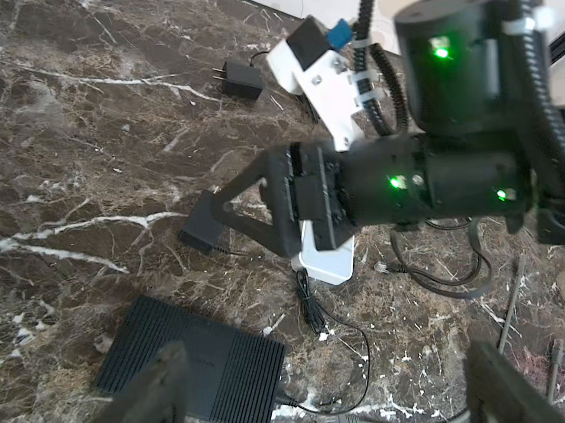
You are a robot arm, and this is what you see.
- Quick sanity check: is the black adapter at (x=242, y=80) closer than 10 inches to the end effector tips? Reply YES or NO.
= NO
